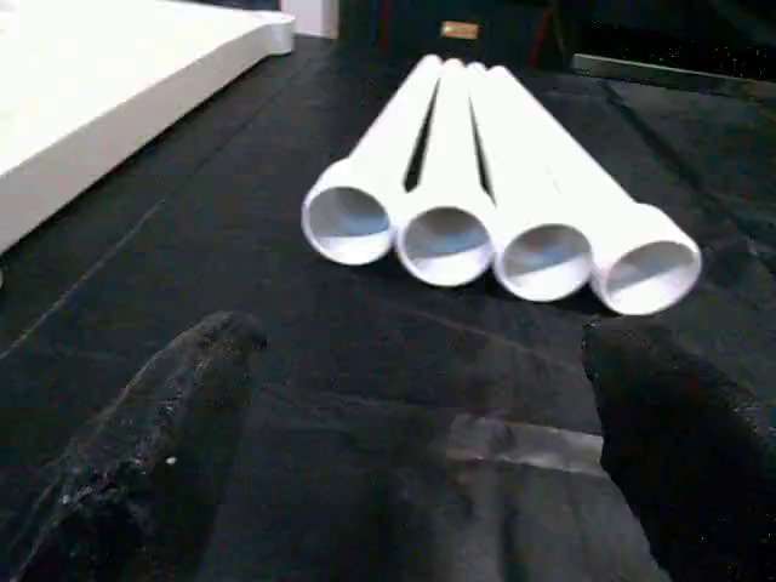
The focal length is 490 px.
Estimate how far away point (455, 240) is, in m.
0.278
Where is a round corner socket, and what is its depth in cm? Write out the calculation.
Pixel: (346, 209)
Edges: (308, 194), (393, 236)
Apparent span = sqrt((393 - 308)**2 + (236 - 194)**2) = 95 px
True span ~ 5.0 cm
Distance = focal length * true span / apparent span = 490 * 5.0 / 95 = 25.8 cm
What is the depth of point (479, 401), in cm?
19.9
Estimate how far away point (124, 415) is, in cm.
6.6
